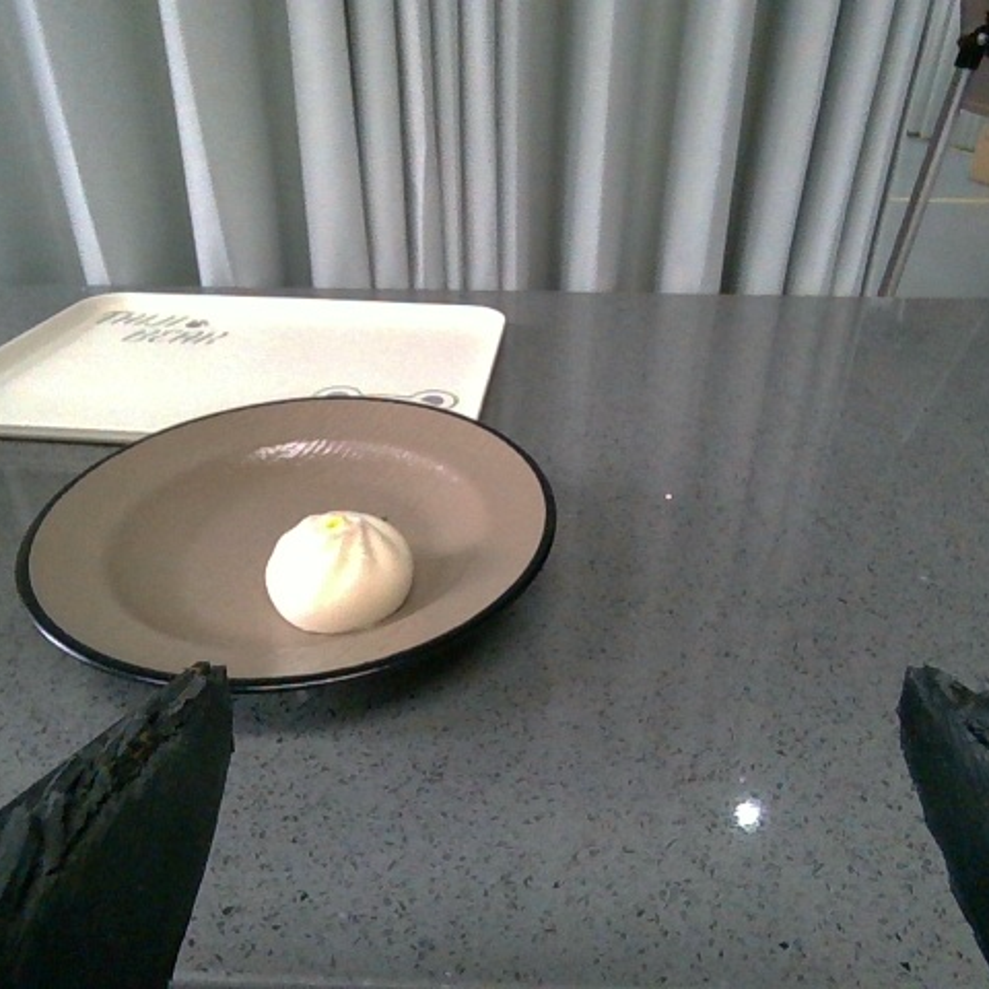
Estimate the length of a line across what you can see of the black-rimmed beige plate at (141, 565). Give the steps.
Actual size ~ 21.1 cm
Edge pixels: (18, 574), (552, 515)
Size in pixels = sqrt((552 - 18)**2 + (574 - 515)**2) = 537 px
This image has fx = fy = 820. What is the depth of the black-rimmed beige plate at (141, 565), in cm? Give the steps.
Distance from the camera = focal length * actual size / size in pixels = 820 * 21.1 / 537 = 32.2 cm
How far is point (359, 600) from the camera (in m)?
0.310
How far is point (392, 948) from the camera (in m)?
0.236
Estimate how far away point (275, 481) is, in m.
0.423
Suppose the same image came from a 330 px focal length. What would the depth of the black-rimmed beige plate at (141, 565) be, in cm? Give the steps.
Distance from the camera = focal length * actual size / size in pixels = 330 * 21.1 / 537 = 13.0 cm
